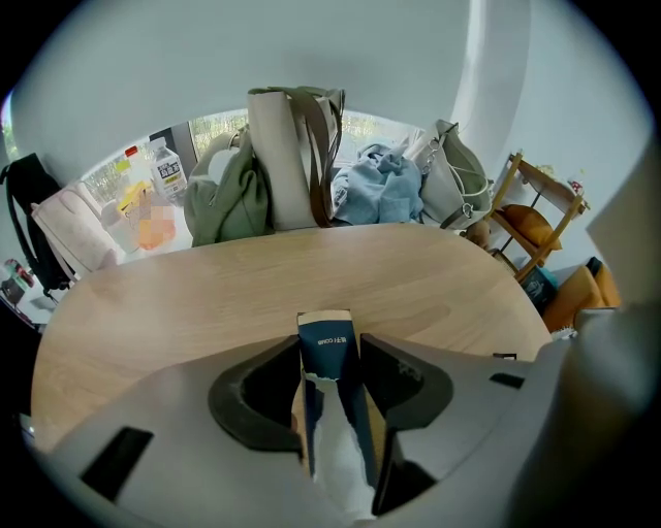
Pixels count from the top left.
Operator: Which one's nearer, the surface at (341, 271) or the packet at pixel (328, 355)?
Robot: packet at pixel (328, 355)
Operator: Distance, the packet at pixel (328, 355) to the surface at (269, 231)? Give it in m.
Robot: 0.248
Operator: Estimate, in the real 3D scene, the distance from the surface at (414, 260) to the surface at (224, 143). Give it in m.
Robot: 0.447
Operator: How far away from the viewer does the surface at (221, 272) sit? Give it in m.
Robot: 0.154
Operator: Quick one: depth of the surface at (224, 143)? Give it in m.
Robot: 0.265
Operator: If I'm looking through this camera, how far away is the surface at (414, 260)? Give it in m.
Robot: 0.193
